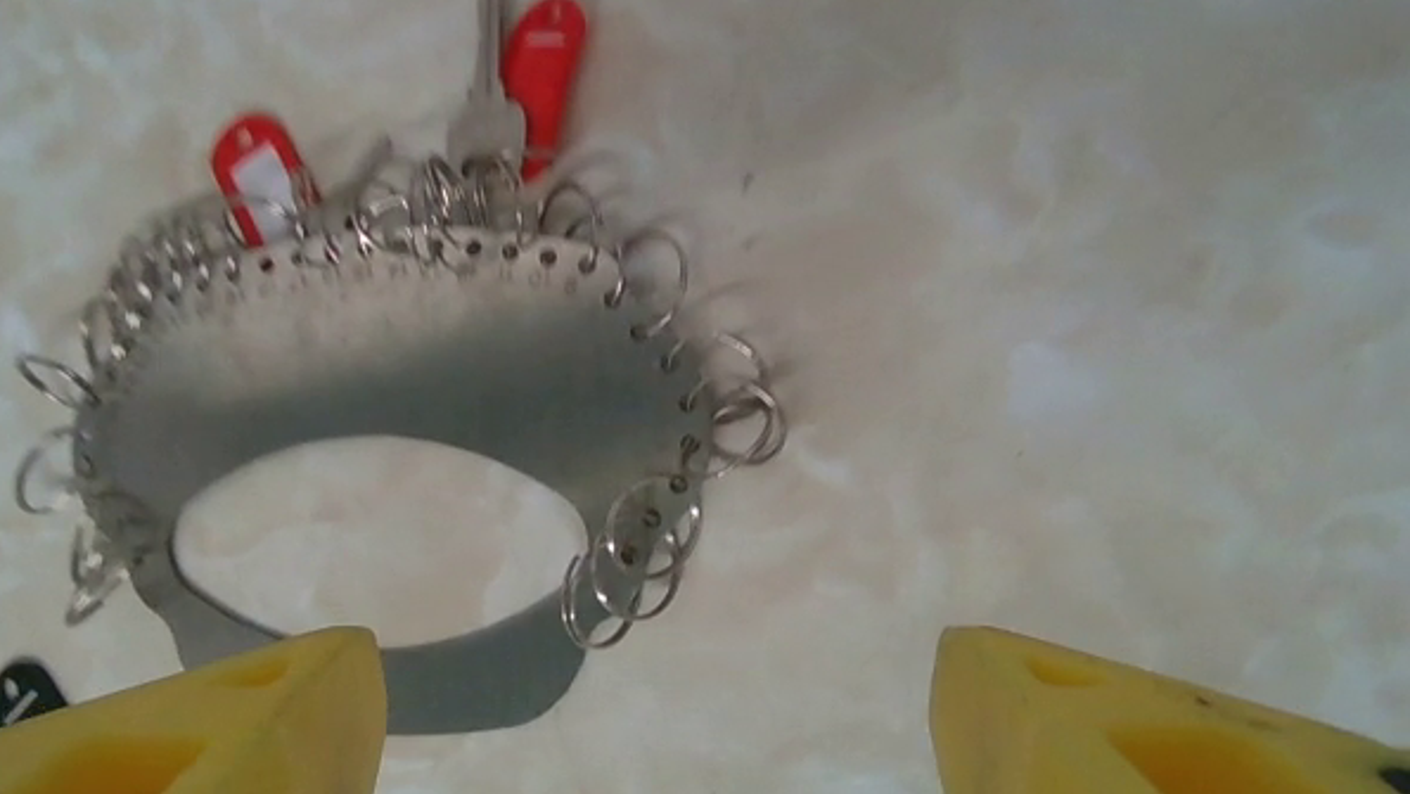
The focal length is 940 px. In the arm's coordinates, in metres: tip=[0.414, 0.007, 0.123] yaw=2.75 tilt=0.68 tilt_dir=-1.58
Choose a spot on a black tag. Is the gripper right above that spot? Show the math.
Black tag: pixel (22, 690)
Going straight down, the gripper lands at: (807, 573)
Error right in the picture ~ -0.209 m
Error up in the picture ~ -0.036 m
Picture right, in the arm's axes = (cos(yaw), sin(yaw)) = (cos(2.75), sin(2.75)) = (-0.924, 0.382)
Picture up, in the arm's axes = (-sin(yaw), cos(yaw)) = (-0.382, -0.924)
Move = error right * picture right + error up * picture up = -0.209 * (-0.924, 0.382) + (-0.036) * (-0.382, -0.924) = (0.207, -0.047) m
Target = tip + move = (0.414, 0.007) + (0.207, -0.047) = (0.621, -0.040) m
Distance to move = sqrt(0.207**2 + (-0.047)**2) = 0.212 m
Lined up (within 0.02 m)? 0.212 >= 0.02, so no
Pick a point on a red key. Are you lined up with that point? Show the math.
Red key: pixel (543, 48)
Going straight down, the gripper lands at: (807, 573)
Error right in the picture ~ -0.058 m
Error up in the picture ~ 0.122 m
Picture right, in the arm's axes = (cos(yaw), sin(yaw)) = (cos(2.75), sin(2.75)) = (-0.924, 0.382)
Picture up, in the arm's axes = (-sin(yaw), cos(yaw)) = (-0.382, -0.924)
Move = error right * picture right + error up * picture up = -0.058 * (-0.924, 0.382) + 0.122 * (-0.382, -0.924) = (0.007, -0.135) m
Target = tip + move = (0.414, 0.007) + (0.007, -0.135) = (0.421, -0.128) m
Distance to move = sqrt(0.007**2 + (-0.135)**2) = 0.135 m
Lined up (within 0.02 m)? 0.135 >= 0.02, so no
